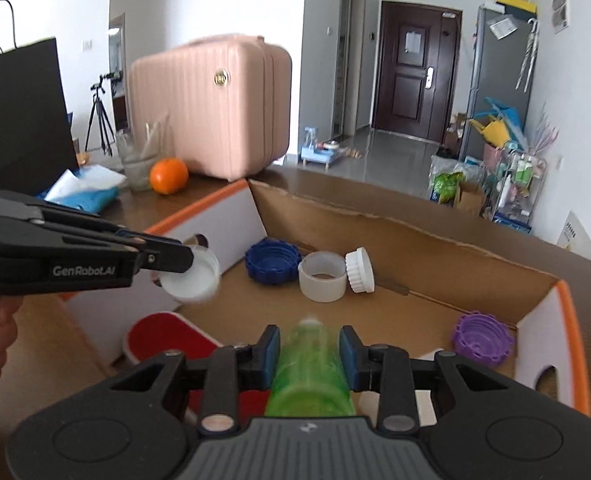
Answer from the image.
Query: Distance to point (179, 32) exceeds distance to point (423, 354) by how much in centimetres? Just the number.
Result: 248.1
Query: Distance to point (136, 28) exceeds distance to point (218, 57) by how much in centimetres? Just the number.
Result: 253.2
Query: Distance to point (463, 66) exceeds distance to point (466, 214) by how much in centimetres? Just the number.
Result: 287.1
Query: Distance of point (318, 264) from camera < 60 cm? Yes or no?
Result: Yes.
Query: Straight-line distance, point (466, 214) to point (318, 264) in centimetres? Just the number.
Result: 29.4
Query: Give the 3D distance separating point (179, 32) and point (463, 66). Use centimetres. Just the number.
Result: 362.6
